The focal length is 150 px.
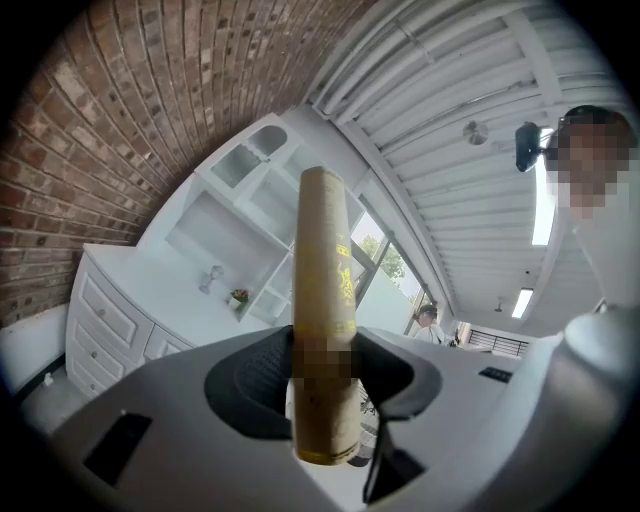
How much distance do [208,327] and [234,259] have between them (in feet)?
1.58

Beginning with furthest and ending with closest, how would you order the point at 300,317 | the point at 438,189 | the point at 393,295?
1. the point at 393,295
2. the point at 438,189
3. the point at 300,317

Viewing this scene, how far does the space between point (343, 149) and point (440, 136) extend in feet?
3.36

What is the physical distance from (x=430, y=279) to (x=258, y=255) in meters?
3.19

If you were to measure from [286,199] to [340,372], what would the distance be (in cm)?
110.5

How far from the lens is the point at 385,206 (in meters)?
1.88

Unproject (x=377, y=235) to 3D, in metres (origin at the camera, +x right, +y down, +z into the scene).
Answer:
(0.849, -0.302, 2.190)

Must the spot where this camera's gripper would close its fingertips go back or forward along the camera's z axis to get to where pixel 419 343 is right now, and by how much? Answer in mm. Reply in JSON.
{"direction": "back", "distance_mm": 49}

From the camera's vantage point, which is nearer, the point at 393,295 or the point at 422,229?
the point at 422,229

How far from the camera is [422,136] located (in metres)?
1.13

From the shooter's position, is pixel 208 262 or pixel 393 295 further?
pixel 393 295

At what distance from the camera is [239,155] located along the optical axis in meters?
0.73

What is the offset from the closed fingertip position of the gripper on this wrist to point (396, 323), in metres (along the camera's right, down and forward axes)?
(1.366, 1.193, 2.347)

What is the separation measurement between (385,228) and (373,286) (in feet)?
2.98

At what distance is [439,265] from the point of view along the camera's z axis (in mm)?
2407

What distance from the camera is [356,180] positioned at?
5.084 feet

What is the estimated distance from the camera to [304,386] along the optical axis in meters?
0.07

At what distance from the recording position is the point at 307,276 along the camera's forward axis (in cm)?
9.5

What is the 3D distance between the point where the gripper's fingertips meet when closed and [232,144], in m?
1.02

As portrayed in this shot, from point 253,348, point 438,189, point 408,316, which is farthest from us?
point 408,316

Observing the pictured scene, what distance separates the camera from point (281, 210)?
107.0cm

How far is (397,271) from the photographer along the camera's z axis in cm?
243.0

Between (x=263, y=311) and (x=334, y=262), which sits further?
(x=263, y=311)

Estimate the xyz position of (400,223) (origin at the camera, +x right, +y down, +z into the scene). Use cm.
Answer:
(112.7, -45.6, 198.1)

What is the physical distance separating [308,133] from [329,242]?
1676mm

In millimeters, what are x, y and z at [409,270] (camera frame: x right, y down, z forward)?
(1683, 288, 2636)

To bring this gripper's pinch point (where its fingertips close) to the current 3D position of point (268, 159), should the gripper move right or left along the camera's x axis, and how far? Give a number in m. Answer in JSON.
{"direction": "left", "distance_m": 0.315}
